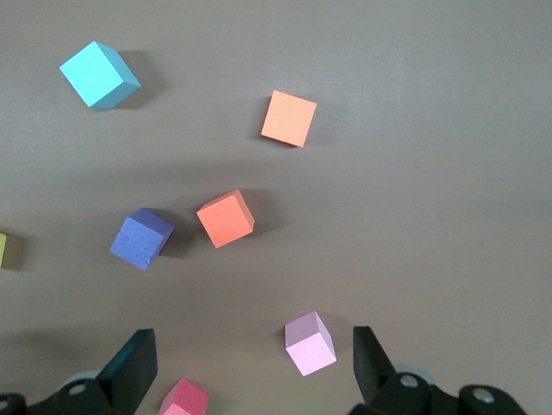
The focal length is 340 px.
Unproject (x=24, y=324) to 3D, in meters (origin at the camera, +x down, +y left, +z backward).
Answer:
(0.204, 0.435, -0.578)

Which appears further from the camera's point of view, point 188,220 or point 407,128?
point 188,220

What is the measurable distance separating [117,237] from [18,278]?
23.1 cm

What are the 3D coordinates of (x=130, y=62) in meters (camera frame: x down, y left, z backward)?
(-0.209, 0.209, -0.482)

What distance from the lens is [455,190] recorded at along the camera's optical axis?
524 mm

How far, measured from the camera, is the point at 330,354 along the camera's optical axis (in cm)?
51.9

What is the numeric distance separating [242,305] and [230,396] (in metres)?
0.19

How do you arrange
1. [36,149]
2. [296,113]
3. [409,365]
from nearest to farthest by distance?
[296,113] → [36,149] → [409,365]

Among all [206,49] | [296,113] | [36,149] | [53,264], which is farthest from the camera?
[53,264]

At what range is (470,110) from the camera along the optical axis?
49.6cm

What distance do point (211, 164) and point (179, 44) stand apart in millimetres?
175

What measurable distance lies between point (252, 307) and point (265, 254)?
3.88 inches

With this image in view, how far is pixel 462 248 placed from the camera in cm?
54.6

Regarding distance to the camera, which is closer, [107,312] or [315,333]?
[315,333]

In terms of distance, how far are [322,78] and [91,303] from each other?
0.52m

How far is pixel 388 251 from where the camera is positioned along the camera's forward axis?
547 millimetres

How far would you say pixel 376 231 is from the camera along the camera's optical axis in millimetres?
539

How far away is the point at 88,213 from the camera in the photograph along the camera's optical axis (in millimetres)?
533

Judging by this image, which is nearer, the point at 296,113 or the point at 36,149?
the point at 296,113

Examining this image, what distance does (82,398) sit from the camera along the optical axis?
98 mm

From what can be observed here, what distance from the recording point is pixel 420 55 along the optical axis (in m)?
0.48

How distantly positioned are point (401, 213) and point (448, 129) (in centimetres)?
14.5

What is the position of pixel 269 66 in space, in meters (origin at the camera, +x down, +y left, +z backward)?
(-0.202, 0.009, -0.483)
